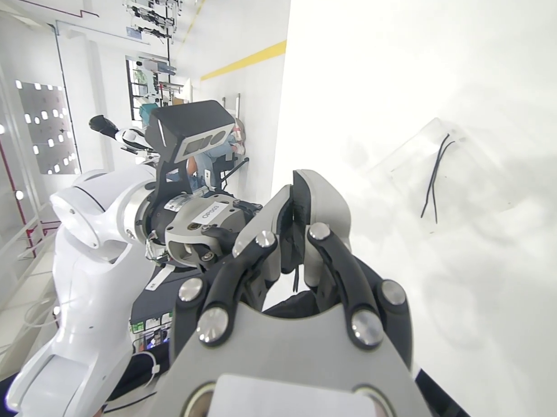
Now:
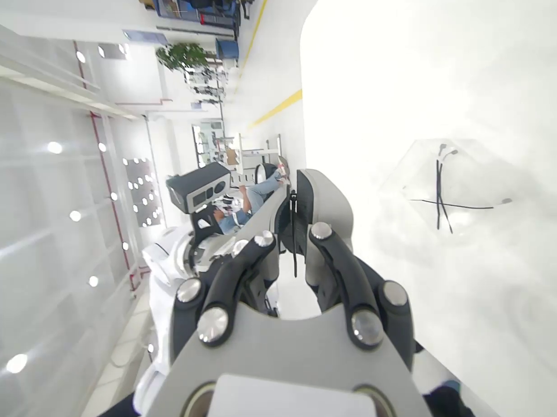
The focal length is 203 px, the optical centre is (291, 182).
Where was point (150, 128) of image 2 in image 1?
[61, 47]
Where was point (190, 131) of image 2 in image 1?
[123, 65]
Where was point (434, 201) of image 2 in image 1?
[424, 191]
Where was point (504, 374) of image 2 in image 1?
[452, 352]
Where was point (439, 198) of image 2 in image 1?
[431, 189]
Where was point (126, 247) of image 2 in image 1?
[20, 196]
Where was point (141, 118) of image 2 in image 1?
[46, 29]
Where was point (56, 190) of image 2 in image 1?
out of view
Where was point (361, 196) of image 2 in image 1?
[340, 174]
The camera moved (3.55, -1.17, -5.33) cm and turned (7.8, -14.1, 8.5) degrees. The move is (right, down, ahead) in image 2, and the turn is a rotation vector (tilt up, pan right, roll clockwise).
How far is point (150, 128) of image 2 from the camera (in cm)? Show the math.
Match in image 1: (61, 47)
Lens distortion: small
With the camera's turn undone = (61, 47) rotated by (-7.8, 14.1, -8.5) degrees = (150, 128)
Shift in x = 150 − 150 = 0 px, too small to triangulate
Depth ≈ 554.1 cm
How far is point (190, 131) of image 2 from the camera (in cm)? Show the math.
Match in image 1: (123, 65)
Lens distortion: small
With the camera's turn undone = (123, 65) rotated by (-7.8, 14.1, -8.5) degrees = (190, 131)
Shift in x = 190 − 190 = 0 px, too small to triangulate
Depth ≈ 588.3 cm
